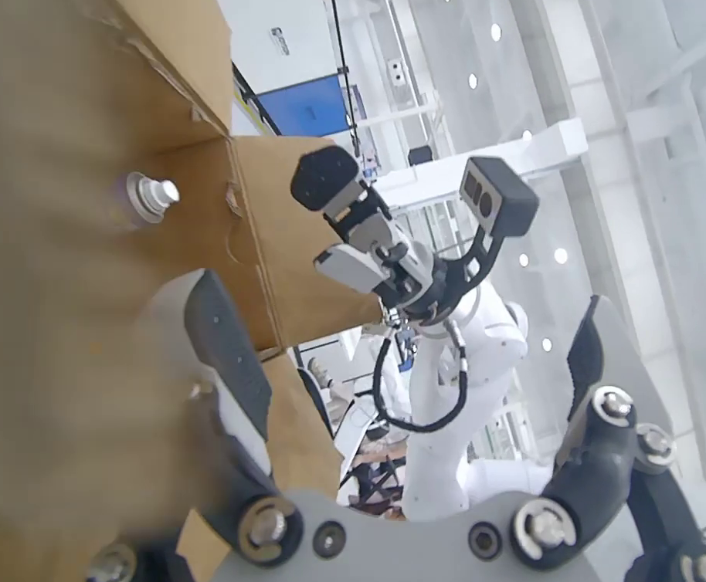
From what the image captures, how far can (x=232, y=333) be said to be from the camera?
0.362ft

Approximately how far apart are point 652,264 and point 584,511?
19.418 feet

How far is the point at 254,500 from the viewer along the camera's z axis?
0.234 feet

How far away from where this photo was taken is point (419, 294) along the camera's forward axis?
28.7cm

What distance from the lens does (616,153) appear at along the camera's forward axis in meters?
4.34

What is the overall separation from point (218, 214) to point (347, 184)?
0.16 metres

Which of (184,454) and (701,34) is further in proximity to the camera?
(701,34)

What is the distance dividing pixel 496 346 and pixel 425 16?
7664 millimetres

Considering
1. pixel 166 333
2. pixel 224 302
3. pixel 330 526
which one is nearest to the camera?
pixel 330 526

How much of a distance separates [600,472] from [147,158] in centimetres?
44.8

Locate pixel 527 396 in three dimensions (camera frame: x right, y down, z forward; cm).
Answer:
(319.3, 195.3, 643.8)

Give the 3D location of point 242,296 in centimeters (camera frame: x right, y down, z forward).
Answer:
(-10.9, 0.5, 38.4)

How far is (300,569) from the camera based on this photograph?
0.06 metres

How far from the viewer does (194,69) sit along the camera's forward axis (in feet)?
1.03

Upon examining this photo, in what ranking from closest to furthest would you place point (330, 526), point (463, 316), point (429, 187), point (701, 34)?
1. point (330, 526)
2. point (463, 316)
3. point (701, 34)
4. point (429, 187)

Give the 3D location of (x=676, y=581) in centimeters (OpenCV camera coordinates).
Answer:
(5.5, 5.1, 5.3)

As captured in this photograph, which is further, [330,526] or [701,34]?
[701,34]

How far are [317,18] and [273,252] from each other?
11.039 ft

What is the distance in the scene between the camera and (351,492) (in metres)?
2.76

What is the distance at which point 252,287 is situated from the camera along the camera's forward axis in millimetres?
383

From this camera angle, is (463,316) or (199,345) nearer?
(199,345)

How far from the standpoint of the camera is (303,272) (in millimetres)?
395

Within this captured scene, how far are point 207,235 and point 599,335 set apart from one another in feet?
1.22
